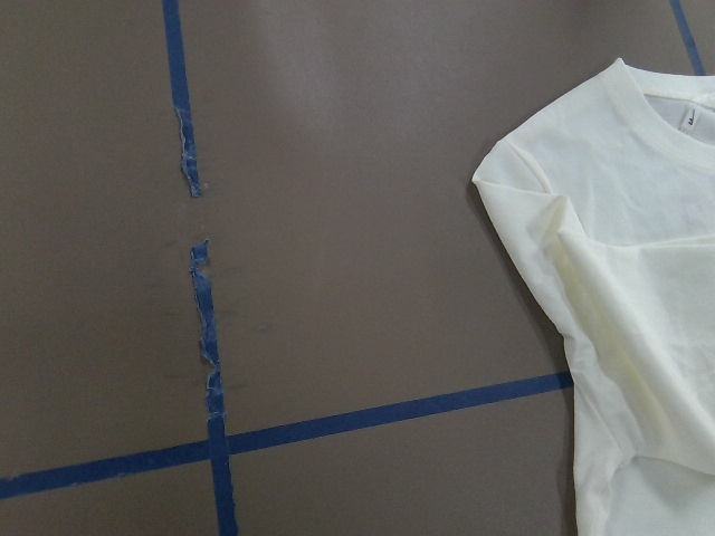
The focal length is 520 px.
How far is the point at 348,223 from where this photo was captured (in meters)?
0.32

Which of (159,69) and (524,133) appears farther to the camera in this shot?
(524,133)

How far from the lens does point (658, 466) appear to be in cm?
31.6

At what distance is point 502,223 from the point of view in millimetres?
338

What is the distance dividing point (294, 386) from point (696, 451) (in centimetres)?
24.9

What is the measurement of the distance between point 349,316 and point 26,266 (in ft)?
0.59

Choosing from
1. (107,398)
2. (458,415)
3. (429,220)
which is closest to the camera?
(107,398)

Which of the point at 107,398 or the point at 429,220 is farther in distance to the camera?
the point at 429,220

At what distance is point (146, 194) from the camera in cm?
30.4

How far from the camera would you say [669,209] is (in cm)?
37.0

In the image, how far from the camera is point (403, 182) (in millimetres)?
337

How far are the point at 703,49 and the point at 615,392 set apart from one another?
0.30m

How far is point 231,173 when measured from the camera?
316mm

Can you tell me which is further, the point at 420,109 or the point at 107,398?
the point at 420,109

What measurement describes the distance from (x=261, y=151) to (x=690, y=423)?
31.3cm

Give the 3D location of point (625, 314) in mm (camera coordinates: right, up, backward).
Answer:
(170, -28, -331)

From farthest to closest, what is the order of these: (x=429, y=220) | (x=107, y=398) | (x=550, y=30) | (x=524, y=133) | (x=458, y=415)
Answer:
1. (x=550, y=30)
2. (x=524, y=133)
3. (x=429, y=220)
4. (x=458, y=415)
5. (x=107, y=398)

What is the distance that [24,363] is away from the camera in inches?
10.64

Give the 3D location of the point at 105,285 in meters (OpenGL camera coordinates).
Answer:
(-0.139, -0.008, -0.287)

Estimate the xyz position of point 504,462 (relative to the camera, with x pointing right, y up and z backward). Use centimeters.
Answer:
(8.6, -11.2, -30.4)

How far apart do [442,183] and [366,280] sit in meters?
0.09

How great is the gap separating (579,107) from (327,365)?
0.26m

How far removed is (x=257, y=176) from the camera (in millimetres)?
319
